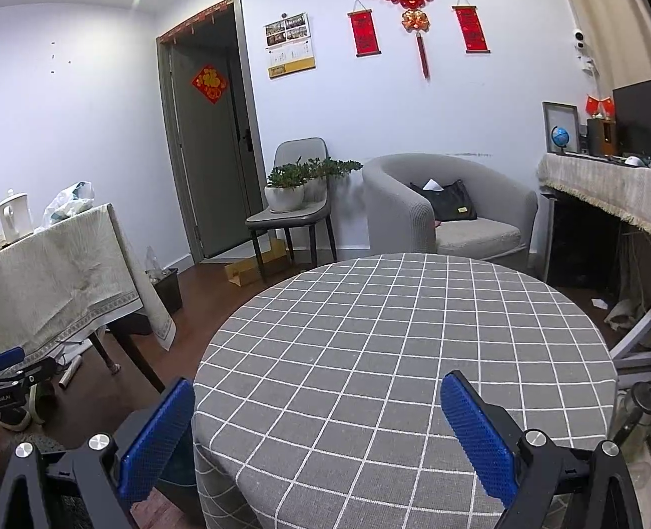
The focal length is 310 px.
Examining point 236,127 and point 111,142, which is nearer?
point 111,142

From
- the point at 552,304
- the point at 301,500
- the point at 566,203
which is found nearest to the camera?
the point at 301,500

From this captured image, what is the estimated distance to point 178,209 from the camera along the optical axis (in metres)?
2.330

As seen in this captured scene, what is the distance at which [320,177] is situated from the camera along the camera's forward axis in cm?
169.4

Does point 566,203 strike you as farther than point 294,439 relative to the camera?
Yes

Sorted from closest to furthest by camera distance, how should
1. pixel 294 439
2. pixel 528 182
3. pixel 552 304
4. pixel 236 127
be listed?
1. pixel 294 439
2. pixel 552 304
3. pixel 528 182
4. pixel 236 127

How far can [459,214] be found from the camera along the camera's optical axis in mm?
1366

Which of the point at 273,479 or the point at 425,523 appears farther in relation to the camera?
the point at 273,479

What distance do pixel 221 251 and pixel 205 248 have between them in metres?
0.184

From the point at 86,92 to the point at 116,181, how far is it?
71.7 cm

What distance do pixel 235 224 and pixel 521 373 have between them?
2.829 m

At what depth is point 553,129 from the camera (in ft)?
4.027

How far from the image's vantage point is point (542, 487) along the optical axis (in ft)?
0.136

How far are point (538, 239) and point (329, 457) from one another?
175.3 centimetres

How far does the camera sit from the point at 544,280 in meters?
1.363

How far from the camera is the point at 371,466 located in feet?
0.590

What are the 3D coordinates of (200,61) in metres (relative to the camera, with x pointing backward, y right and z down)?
(-2.178, -1.098, -1.864)

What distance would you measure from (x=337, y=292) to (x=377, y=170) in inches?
37.86

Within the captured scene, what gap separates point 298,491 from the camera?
16.5 centimetres

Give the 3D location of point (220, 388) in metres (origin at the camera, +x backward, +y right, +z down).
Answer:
(-0.278, -0.105, 0.123)

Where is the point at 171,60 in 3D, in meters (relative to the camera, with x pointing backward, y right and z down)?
(-1.945, -1.276, -1.769)

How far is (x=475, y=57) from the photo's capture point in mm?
1281

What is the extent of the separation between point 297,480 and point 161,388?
2.903ft
